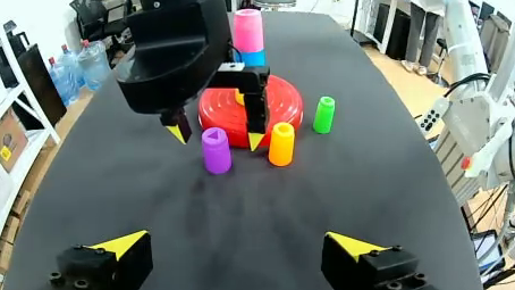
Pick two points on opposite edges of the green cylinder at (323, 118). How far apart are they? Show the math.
True size: about 5.5 cm
Opposite edges: (320, 132), (329, 96)
Size in pixels = sqrt((329 - 320)^2 + (132 - 96)^2) = 37 px
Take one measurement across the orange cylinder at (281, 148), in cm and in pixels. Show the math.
True size: about 5.7 cm
Opposite edges: (279, 166), (284, 123)
Size in pixels = sqrt((284 - 279)^2 + (166 - 123)^2) = 43 px
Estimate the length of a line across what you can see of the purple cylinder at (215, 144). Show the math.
True size: about 6.0 cm
Opposite edges: (213, 127), (219, 173)
Size in pixels = sqrt((219 - 213)^2 + (173 - 127)^2) = 46 px
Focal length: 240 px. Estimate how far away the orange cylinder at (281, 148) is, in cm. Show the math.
Depth = focal length * true size / size in pixels = 240 * 5.7 / 43 = 31.8 cm
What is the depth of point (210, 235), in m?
0.25
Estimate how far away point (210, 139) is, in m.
0.28
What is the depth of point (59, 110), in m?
1.61
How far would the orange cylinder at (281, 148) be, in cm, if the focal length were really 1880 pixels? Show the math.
Depth = focal length * true size / size in pixels = 1880 * 5.7 / 43 = 249.2 cm
